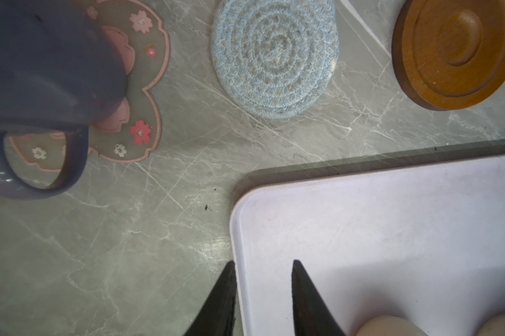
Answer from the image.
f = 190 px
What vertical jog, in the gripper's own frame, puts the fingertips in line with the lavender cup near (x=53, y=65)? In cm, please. up 8.7
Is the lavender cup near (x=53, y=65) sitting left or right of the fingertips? left
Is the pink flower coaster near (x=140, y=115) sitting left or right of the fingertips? left
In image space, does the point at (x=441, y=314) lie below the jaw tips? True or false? true
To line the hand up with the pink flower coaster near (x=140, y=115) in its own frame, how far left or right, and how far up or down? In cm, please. left 10.2, then up 5.1
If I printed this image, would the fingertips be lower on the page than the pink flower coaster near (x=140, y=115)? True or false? true
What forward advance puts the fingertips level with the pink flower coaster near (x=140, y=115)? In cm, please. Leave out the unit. 9.9
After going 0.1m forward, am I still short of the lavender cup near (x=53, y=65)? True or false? false
